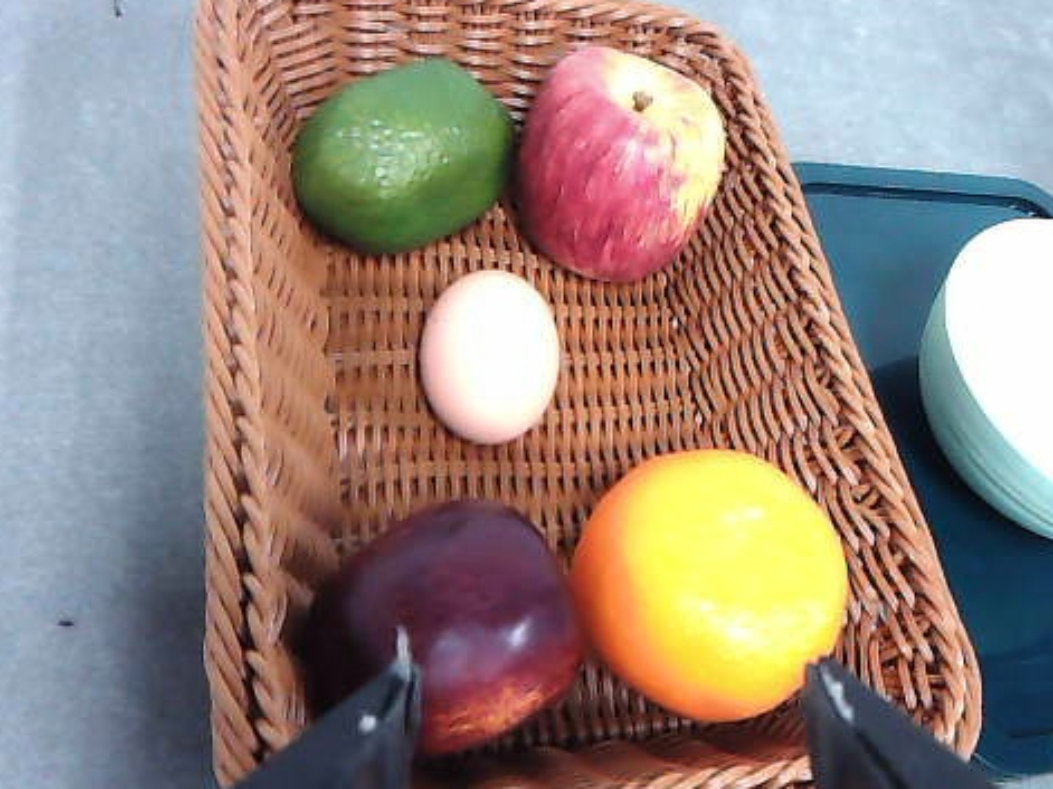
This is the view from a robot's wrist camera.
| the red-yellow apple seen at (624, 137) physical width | 68 mm. |
